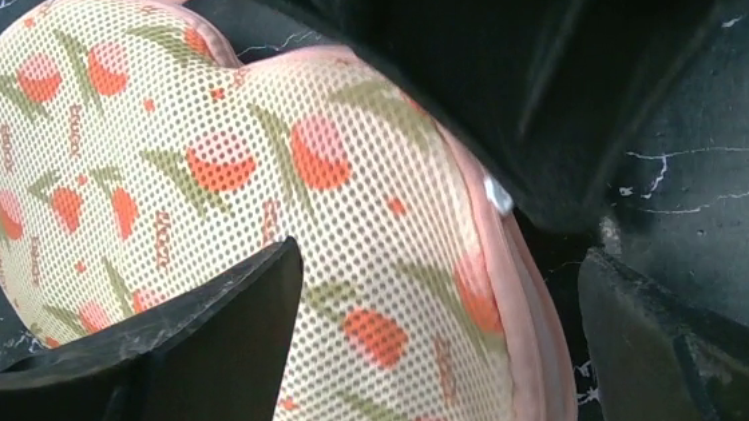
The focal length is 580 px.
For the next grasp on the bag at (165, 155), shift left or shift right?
left
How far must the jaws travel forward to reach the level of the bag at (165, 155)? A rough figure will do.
0.06 metres
